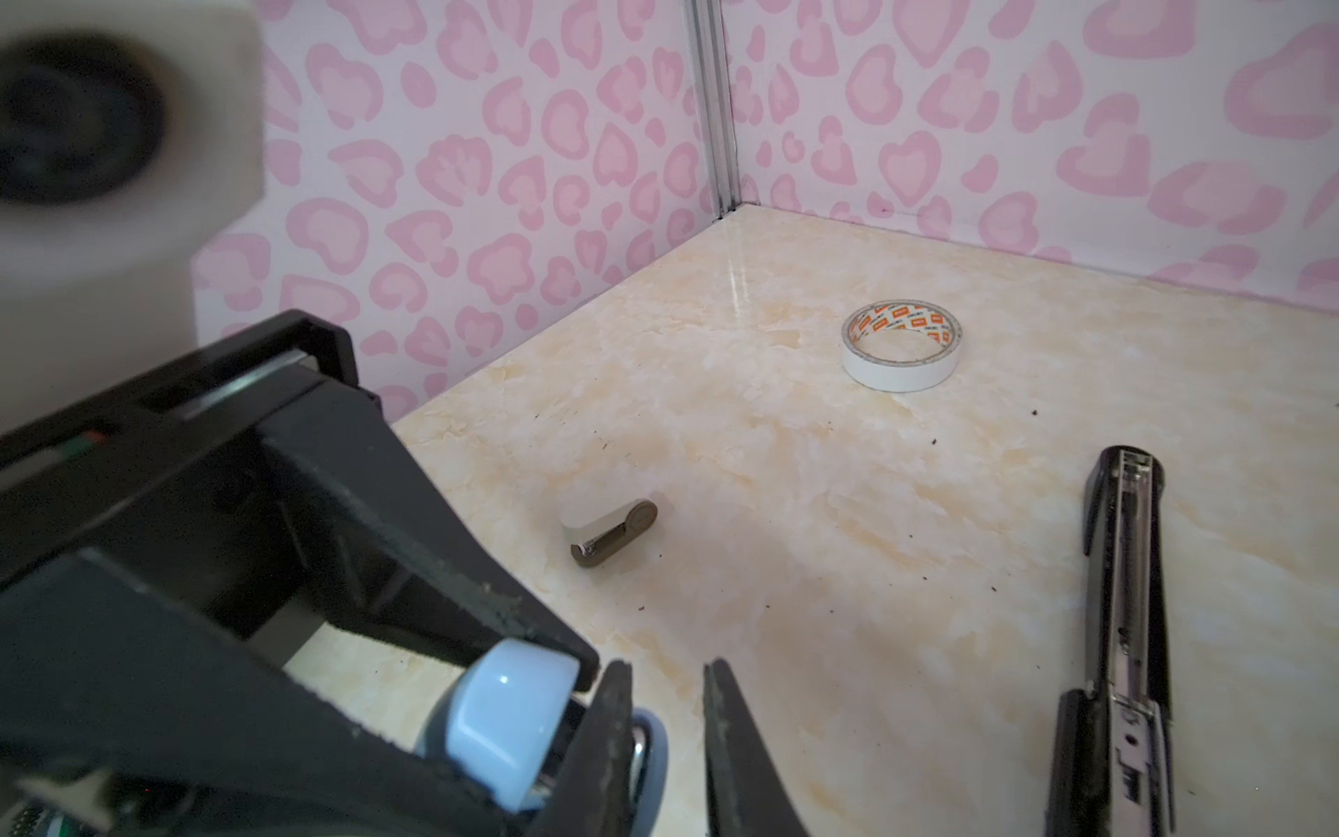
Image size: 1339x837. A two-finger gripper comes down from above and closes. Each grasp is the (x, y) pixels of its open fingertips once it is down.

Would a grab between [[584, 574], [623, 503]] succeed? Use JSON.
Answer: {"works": true}

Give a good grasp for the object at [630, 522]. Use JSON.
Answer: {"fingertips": [[584, 587], [628, 488]]}

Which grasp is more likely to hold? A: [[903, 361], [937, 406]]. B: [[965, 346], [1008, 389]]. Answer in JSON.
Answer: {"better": "A", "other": "finger_hits_object"}

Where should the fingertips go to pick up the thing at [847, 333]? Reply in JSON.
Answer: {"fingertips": [[911, 341], [987, 354]]}

